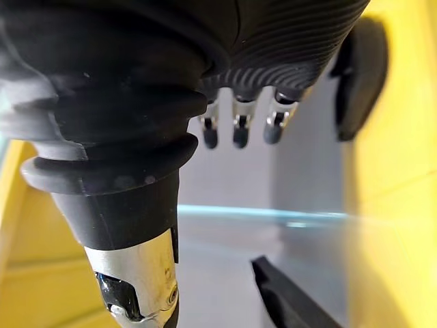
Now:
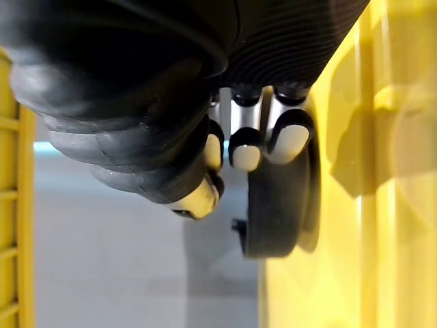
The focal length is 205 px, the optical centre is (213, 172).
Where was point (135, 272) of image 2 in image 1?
out of view
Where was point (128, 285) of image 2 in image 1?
out of view
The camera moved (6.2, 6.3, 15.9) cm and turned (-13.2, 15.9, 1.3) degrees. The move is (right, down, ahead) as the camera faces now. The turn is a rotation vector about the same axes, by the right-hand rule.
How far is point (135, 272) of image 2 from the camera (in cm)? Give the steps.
Match in image 1: out of view, so can't triangulate
Depth ≈ 76.0 cm
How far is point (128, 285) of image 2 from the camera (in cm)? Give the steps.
Match in image 1: out of view, so can't triangulate
Depth ≈ 76.1 cm
